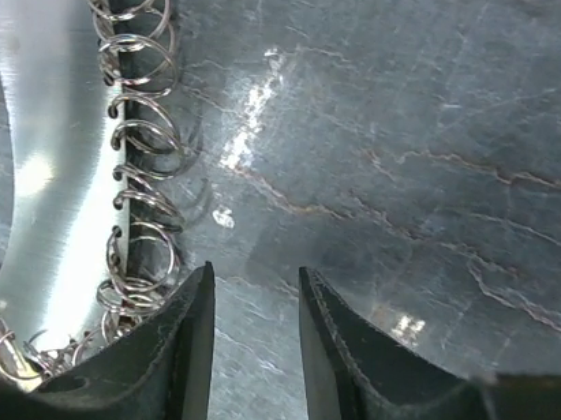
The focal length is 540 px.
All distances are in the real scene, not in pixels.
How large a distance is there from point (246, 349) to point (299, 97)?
0.08 meters

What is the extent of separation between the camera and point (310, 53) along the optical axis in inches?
5.37

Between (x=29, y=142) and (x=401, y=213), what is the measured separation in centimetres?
12.7

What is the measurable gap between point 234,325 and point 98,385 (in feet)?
0.33

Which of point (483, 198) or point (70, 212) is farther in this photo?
point (70, 212)

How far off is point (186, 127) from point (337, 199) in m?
0.05

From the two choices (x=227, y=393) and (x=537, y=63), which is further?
(x=227, y=393)

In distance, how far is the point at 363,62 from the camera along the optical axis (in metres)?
0.13

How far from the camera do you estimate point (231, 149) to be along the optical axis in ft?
0.50

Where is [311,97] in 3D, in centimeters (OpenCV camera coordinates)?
(0.8, -2.9, 14.0)

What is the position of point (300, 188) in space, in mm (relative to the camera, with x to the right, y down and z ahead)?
(6, -6, 149)

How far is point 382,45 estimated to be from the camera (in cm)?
12.9

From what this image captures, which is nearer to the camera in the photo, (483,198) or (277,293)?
(483,198)

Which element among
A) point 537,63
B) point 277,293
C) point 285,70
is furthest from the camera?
point 277,293

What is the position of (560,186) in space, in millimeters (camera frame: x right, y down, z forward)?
(65, -6, 124)

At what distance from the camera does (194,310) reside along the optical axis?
0.11 meters

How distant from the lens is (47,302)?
0.657ft

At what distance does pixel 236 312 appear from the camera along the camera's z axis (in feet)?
0.56

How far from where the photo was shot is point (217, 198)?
16.0cm

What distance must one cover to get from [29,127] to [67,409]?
16.0 centimetres

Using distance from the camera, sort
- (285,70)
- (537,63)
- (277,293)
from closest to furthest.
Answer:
1. (537,63)
2. (285,70)
3. (277,293)

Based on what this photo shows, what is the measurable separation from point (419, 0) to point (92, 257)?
0.430ft

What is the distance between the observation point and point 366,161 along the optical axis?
0.458 feet
